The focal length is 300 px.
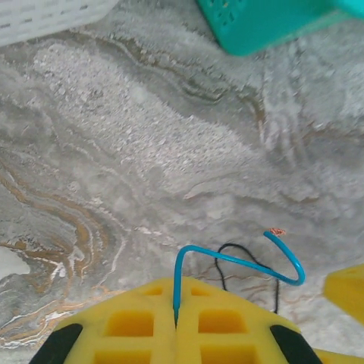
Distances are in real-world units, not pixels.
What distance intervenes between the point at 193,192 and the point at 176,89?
7.2 centimetres

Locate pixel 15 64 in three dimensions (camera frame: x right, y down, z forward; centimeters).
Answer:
(-9.5, -6.7, 16.6)

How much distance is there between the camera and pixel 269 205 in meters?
0.22

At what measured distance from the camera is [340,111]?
274 mm

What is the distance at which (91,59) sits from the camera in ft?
0.61

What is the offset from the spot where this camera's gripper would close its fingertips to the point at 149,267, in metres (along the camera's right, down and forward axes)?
(-0.018, 0.016, 0.085)

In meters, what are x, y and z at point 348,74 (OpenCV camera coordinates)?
(0.160, -0.104, 0.289)

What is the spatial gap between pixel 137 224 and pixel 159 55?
0.12 m

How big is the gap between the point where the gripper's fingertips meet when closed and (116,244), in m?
0.09

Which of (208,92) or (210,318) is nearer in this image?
(210,318)

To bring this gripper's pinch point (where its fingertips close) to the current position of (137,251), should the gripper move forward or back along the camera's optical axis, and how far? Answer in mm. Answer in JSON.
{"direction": "forward", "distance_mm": 83}

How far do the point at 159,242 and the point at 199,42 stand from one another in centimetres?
14.9

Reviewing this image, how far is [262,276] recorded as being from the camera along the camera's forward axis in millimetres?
210

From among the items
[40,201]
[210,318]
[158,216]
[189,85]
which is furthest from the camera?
[189,85]

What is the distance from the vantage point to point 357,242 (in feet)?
0.83

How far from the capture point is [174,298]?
0.07 metres

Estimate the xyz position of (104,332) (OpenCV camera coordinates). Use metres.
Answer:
(-0.016, 0.032, 0.062)

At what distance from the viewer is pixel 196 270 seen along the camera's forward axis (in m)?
0.19

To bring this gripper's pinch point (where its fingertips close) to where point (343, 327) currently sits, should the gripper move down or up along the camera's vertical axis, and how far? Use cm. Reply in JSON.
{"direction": "down", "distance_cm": 7.7}

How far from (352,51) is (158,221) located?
26.4cm

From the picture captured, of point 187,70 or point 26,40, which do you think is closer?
point 26,40

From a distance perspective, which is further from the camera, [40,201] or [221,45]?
[221,45]

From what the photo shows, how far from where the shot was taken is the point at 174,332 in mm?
60

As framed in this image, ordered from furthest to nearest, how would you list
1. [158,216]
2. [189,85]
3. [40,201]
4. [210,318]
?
1. [189,85]
2. [158,216]
3. [40,201]
4. [210,318]

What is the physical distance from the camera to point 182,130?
20.3cm

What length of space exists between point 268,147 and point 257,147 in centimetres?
1.1

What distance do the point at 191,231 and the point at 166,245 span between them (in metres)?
0.02
